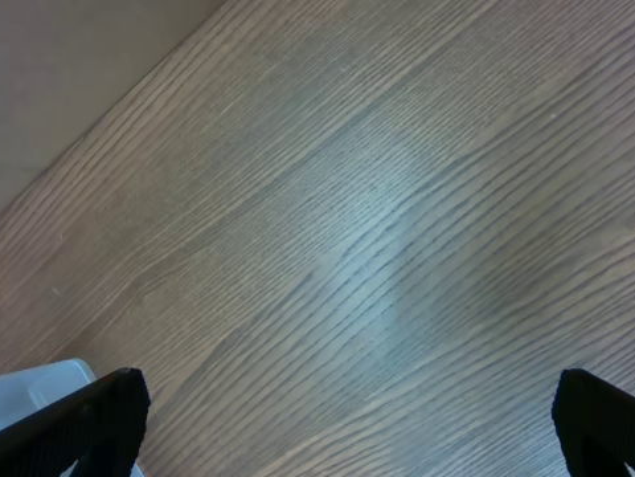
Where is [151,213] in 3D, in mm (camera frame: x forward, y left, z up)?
(433, 163, 24)

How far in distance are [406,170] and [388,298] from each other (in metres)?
0.112

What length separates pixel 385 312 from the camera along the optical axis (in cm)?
37.3

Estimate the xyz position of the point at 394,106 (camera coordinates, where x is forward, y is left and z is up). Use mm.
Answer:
(369, -68, 114)

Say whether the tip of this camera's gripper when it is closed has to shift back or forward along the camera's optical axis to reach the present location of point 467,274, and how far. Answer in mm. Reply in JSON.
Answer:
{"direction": "forward", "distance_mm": 259}

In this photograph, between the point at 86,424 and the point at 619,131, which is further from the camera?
the point at 619,131

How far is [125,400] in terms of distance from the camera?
0.090 metres

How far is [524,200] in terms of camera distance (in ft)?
1.120

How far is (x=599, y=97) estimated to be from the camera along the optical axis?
0.325 m

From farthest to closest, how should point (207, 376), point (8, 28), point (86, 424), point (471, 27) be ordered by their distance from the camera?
point (207, 376) → point (471, 27) → point (8, 28) → point (86, 424)

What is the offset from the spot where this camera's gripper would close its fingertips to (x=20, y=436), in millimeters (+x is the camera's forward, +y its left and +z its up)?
(-28, 50, 5)

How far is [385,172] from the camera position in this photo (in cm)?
37.2

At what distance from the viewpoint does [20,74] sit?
35.2cm

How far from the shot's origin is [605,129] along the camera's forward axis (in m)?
0.324

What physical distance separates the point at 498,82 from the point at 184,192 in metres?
0.301

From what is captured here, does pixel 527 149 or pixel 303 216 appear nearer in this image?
pixel 527 149

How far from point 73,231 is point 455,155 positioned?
1.272ft

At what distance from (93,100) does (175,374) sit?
0.276 meters

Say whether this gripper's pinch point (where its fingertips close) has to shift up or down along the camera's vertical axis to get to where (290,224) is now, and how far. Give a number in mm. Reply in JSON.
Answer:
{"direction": "up", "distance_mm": 47}

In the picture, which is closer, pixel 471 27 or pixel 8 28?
pixel 8 28

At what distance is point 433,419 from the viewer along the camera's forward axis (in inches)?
14.29

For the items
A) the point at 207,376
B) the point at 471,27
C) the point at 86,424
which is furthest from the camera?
the point at 207,376

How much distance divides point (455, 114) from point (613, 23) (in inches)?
5.44

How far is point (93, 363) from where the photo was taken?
17.86 inches

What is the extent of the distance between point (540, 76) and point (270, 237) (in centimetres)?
26.8

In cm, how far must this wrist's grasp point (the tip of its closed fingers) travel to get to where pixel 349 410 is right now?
31.2

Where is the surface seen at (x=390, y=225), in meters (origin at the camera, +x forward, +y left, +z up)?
(0.371, -0.064, 0.011)
